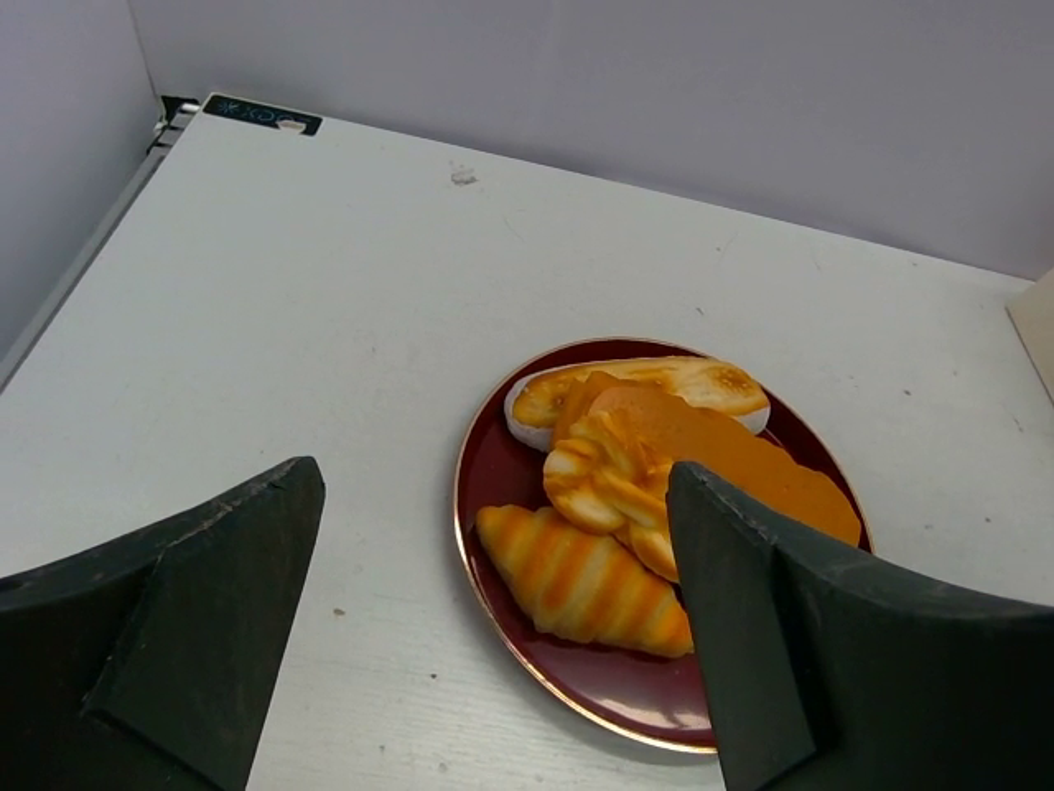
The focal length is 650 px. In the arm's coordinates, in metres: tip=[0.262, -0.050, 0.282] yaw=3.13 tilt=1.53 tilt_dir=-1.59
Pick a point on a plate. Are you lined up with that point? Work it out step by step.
Plate: at (649, 699)
Where the gripper would land, going straight down: (400, 715)
Gap right in the picture ~ 0.147 m
Gap up in the picture ~ 0.016 m
Picture right, in the arm's axes = (cos(yaw), sin(yaw)) = (cos(3.13), sin(3.13)) = (-1.000, 0.012)
Picture up, in the arm's axes = (-sin(yaw), cos(yaw)) = (-0.012, -1.000)
Move = gap right * picture right + gap up * picture up = 0.147 * (-1.000, 0.012) + 0.016 * (-0.012, -1.000) = (-0.147, -0.014) m
New position = tip + move = (0.262, -0.050) + (-0.147, -0.014) = (0.115, -0.064) m
Distance to move = sqrt((-0.147)**2 + (-0.014)**2) = 0.148 m
Lined up (within 0.02 m)? 0.148 >= 0.02, so no
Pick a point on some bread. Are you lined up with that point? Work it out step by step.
Bread: at (583, 589)
Where the gripper would land, going straight down: (400, 715)
Gap right in the picture ~ 0.094 m
Gap up in the picture ~ 0.064 m
Picture right, in the arm's axes = (cos(yaw), sin(yaw)) = (cos(3.13), sin(3.13)) = (-1.000, 0.012)
Picture up, in the arm's axes = (-sin(yaw), cos(yaw)) = (-0.012, -1.000)
Move = gap right * picture right + gap up * picture up = 0.094 * (-1.000, 0.012) + 0.064 * (-0.012, -1.000) = (-0.095, -0.063) m
New position = tip + move = (0.262, -0.050) + (-0.095, -0.063) = (0.167, -0.113) m
Distance to move = sqrt((-0.095)**2 + (-0.063)**2) = 0.114 m
Lined up (within 0.02 m)? 0.114 >= 0.02, so no
